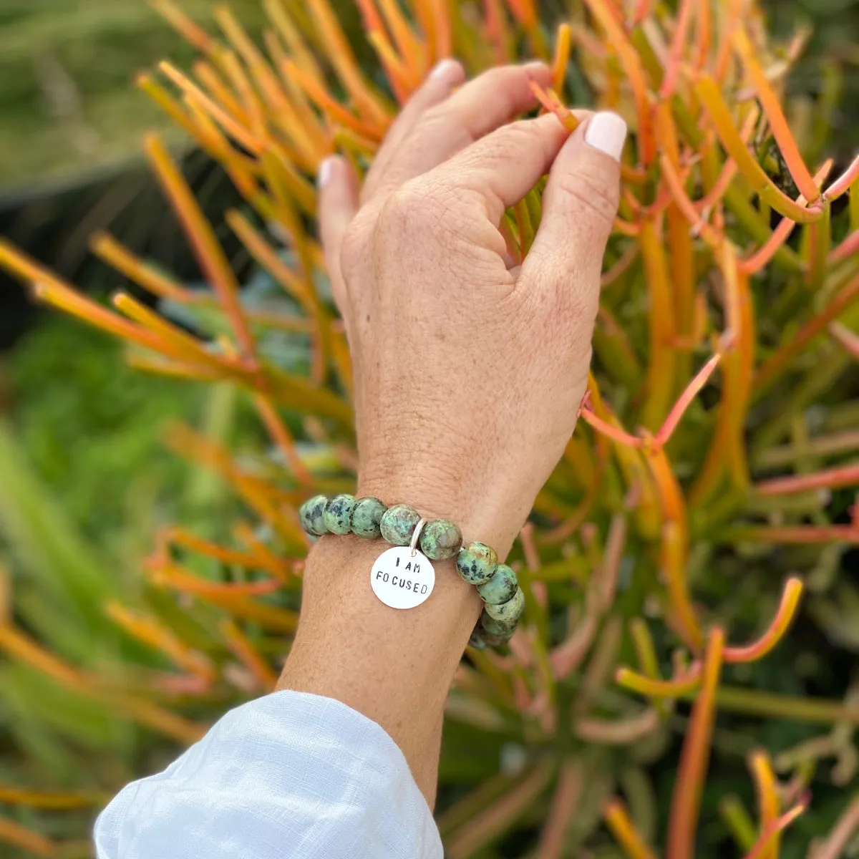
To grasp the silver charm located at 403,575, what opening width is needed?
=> 1.9 centimetres.
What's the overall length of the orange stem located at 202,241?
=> 10.3 centimetres.
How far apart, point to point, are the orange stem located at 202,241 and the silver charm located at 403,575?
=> 21.2 centimetres.
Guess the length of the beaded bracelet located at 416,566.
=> 7.1 centimetres.
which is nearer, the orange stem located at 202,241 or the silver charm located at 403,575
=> The silver charm.
